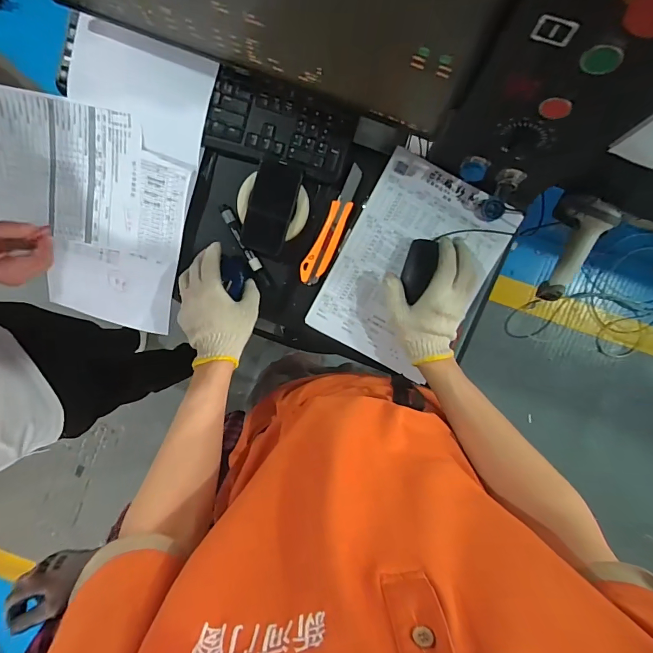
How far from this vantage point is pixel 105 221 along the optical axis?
0.615 m

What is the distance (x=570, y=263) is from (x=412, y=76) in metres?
0.348

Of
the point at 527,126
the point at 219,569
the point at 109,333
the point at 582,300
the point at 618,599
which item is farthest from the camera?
the point at 582,300

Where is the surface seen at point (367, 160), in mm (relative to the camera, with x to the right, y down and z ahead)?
(59, -243, 575)

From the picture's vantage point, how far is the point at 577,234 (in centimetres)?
58.1

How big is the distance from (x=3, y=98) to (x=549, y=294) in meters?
0.861

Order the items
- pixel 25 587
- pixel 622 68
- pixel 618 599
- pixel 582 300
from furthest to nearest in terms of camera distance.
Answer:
pixel 582 300
pixel 25 587
pixel 622 68
pixel 618 599

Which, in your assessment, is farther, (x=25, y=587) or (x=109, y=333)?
(x=109, y=333)

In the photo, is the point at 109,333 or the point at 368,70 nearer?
the point at 368,70

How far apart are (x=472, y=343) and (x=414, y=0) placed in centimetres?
148.3

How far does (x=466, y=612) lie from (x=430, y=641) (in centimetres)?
4.5

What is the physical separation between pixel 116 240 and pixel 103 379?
0.466m

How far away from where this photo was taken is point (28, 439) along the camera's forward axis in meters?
0.662

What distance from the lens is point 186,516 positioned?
15.45 inches

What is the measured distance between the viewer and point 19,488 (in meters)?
1.524

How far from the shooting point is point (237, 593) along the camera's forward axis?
0.855ft

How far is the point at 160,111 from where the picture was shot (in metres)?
0.573

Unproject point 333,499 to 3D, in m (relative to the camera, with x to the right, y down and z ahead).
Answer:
(0.006, 0.146, 0.322)

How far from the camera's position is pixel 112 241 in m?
0.622

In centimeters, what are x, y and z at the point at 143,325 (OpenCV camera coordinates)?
(-31.0, -0.1, 65.1)

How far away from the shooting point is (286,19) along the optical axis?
567mm

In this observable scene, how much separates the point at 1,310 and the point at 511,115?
0.973m

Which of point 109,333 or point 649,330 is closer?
point 109,333
